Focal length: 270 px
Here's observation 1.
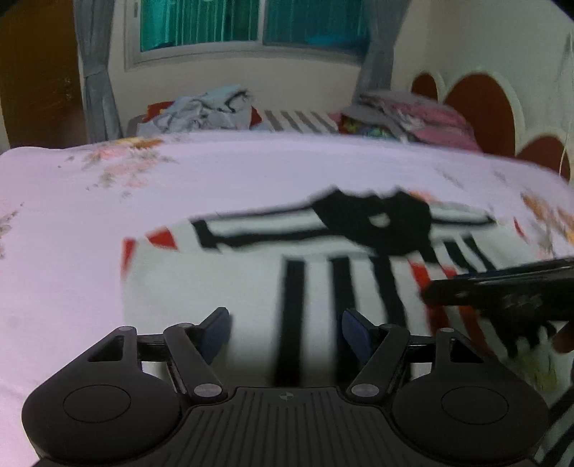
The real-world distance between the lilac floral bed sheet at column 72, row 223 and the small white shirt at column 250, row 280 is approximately 217 mm.
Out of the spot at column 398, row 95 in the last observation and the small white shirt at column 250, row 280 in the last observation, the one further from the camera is the spot at column 398, row 95 in the last observation.
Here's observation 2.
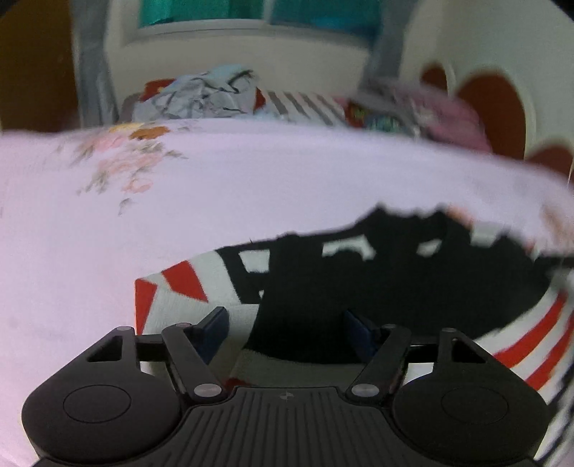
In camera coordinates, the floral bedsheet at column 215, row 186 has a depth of 248 mm.
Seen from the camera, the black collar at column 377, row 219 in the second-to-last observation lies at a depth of 275 mm.
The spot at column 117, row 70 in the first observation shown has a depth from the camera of 1159 mm.
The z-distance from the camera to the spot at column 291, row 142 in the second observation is 335 mm.
